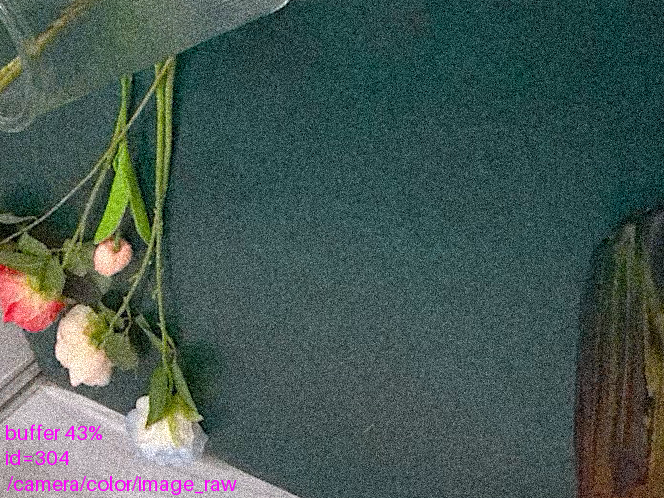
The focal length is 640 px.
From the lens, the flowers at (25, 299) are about sixty-nine centimetres away.
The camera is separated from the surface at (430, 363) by forty-nine centimetres.
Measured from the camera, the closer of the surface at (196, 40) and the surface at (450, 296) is the surface at (196, 40).
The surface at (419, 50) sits thirty-seven centimetres from the camera.
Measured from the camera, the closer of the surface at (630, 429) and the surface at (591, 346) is the surface at (630, 429).
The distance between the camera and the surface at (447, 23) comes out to thirty-five centimetres.
